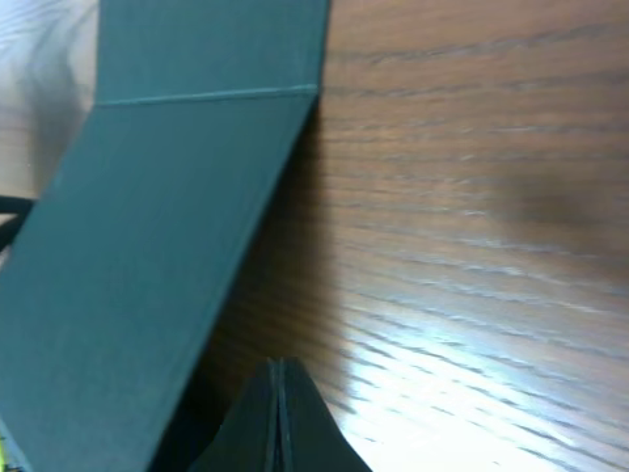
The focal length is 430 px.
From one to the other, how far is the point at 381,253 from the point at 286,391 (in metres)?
0.08

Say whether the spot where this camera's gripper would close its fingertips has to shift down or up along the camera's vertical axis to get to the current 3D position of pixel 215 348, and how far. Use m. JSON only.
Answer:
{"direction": "down", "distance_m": 0.021}

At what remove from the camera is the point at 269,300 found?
0.18 metres

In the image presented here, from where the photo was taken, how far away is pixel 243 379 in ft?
0.64

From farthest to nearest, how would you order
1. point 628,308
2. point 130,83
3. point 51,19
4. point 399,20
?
point 51,19 > point 130,83 > point 399,20 > point 628,308

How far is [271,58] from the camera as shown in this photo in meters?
0.17

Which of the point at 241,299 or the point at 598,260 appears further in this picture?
the point at 241,299

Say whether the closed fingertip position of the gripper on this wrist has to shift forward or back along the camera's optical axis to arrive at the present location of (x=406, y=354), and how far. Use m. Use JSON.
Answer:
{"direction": "forward", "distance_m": 0.049}

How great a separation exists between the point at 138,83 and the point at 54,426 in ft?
0.62

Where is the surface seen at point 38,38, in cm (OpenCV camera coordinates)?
(-24.6, -17.7, 35.4)

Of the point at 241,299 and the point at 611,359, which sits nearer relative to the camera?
the point at 611,359

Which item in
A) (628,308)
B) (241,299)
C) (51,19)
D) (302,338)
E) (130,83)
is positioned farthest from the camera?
(51,19)

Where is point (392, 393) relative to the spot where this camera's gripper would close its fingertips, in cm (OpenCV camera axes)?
(3.6, 1.9, 5.3)

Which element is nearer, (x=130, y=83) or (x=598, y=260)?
(x=598, y=260)

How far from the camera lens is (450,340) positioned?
0.14 metres

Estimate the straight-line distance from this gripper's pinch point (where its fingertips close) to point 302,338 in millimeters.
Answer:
78

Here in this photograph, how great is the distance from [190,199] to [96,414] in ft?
0.29

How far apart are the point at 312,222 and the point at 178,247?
0.05m

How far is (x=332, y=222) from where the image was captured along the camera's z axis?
0.16 metres

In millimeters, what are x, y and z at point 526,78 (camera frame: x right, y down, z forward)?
(56, -42, 119)

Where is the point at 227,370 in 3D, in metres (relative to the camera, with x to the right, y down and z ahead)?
(-0.042, 0.065, 0.202)

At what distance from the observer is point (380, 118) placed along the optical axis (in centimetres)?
14.7

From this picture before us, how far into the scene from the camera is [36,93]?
0.36m

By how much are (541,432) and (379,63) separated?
0.12 m

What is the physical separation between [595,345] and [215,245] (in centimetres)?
11.7

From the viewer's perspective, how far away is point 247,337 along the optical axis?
0.631 ft

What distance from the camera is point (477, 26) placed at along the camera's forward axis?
0.13 metres
